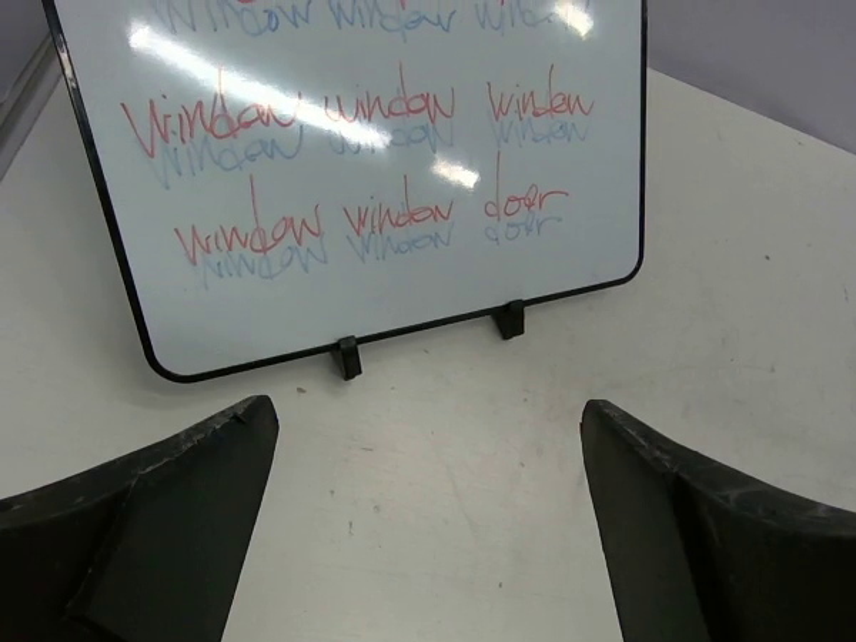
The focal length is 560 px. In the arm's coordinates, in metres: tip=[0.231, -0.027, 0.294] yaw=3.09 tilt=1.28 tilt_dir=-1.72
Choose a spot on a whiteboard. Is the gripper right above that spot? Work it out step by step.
Whiteboard: at (324, 171)
Going straight down, the gripper lands at: (314, 510)
Error right in the picture ≈ -0.024 m
Error up in the picture ≈ 0.210 m
Picture right, in the arm's axes = (cos(yaw), sin(yaw)) = (cos(3.09), sin(3.09)) = (-0.999, 0.052)
Picture up, in the arm's axes = (-sin(yaw), cos(yaw)) = (-0.052, -0.999)
Move = error right × picture right + error up × picture up = -0.024 × (-0.999, 0.052) + 0.210 × (-0.052, -0.999) = (0.013, -0.211) m
New position = tip + move = (0.231, -0.027) + (0.013, -0.211) = (0.244, -0.238) m
Length of the move = √(0.013² + (-0.211)²) = 0.211 m
Lined up (within 0.02 m)? 0.211 ≥ 0.02, so no
